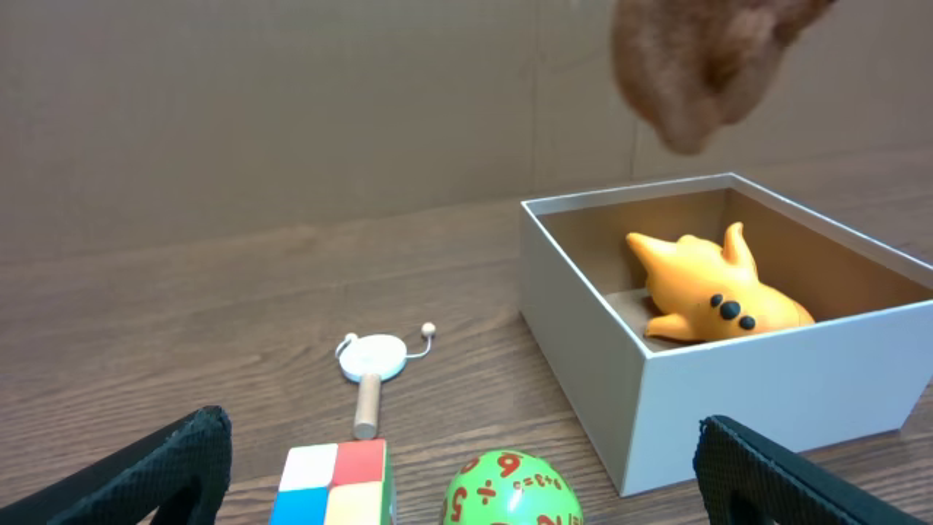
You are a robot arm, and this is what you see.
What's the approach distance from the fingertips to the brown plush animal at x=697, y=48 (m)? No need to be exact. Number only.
0.15
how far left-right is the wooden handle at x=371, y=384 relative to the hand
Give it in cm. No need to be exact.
left by 7
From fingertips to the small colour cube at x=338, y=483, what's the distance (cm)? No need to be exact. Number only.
16
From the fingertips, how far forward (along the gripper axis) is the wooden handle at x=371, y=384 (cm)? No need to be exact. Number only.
19
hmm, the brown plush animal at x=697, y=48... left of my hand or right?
right
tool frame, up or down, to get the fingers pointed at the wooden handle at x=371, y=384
down
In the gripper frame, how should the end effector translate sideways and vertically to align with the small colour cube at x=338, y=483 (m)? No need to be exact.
left by 0.06 / down by 0.12
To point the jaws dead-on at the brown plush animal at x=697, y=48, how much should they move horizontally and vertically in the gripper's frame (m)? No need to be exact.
right by 0.10 / up by 0.07
